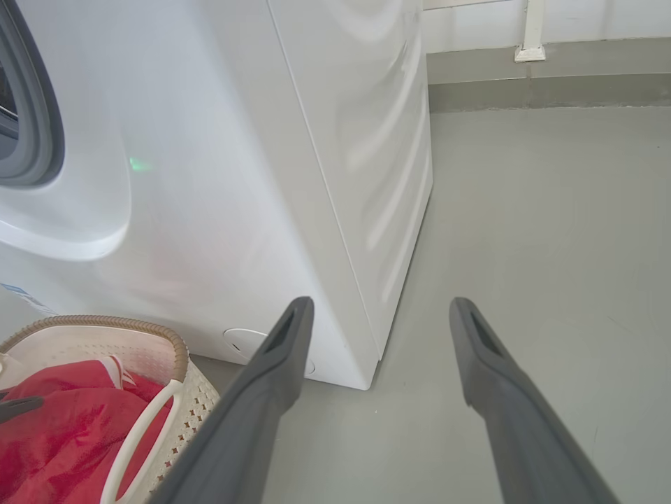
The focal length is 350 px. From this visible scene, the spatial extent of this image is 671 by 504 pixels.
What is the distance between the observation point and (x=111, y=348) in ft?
1.417

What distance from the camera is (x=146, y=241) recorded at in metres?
0.272

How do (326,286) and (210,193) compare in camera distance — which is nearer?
(210,193)

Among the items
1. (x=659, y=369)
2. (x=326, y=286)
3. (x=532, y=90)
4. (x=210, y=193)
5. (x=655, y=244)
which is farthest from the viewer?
(x=532, y=90)

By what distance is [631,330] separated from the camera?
1.134 feet

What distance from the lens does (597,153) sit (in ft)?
1.846

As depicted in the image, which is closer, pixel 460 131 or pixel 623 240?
pixel 623 240

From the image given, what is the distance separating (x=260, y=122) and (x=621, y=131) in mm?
733

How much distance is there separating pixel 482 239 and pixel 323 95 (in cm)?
36.7

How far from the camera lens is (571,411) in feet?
1.017

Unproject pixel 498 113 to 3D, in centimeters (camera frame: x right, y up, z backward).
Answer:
(36.2, 30.8, -72.8)

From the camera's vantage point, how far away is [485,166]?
60.9 centimetres

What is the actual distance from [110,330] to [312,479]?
271 mm

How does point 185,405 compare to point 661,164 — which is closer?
point 185,405

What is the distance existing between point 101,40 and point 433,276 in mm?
416

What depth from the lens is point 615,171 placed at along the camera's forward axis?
0.523 meters

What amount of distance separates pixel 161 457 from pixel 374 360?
20.6 centimetres

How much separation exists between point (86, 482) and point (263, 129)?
351mm

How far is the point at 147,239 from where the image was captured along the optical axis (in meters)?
0.270

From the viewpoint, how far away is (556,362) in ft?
1.135

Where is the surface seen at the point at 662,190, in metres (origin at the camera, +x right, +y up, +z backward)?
(0.505, 0.095, -0.471)

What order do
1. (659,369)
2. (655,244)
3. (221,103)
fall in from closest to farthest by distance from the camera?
(221,103), (659,369), (655,244)

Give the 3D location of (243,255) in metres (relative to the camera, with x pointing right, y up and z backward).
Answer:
(-0.061, -0.003, -0.240)
